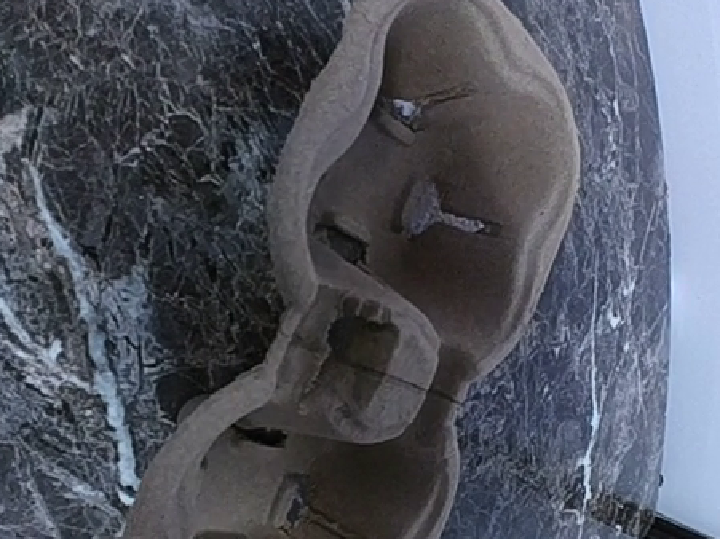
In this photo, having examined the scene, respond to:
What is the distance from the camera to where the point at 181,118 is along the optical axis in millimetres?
133

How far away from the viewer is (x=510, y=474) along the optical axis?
269mm

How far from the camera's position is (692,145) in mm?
342

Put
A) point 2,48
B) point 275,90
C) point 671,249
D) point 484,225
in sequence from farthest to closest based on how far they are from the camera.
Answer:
point 671,249 > point 484,225 > point 275,90 > point 2,48

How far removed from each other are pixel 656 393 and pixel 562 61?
0.309 meters

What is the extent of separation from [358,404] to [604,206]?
219 mm

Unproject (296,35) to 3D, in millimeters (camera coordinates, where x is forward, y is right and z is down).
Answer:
(150, -18, -69)

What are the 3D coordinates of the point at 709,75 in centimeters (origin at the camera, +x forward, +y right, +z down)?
(30.5, 23.6, -13.5)

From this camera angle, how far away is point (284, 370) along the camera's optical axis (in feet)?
0.373

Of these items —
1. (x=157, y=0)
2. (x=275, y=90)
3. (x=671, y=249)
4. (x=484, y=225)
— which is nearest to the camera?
(x=157, y=0)

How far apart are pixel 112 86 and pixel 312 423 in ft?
0.310

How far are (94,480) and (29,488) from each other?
1.9 centimetres

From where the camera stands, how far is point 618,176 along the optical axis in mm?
290

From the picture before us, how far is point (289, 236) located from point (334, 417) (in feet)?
0.146

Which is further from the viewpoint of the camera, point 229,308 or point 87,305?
point 229,308

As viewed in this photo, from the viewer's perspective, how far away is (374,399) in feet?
0.414

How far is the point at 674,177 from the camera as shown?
366 millimetres

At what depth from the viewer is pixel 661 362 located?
40.2 centimetres

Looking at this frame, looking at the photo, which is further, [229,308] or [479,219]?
[479,219]

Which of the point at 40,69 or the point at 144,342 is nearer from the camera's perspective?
the point at 40,69

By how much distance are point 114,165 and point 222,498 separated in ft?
0.335

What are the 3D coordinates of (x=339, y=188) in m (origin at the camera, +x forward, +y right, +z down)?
(0.163, -0.006, -0.024)

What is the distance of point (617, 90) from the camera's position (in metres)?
0.277
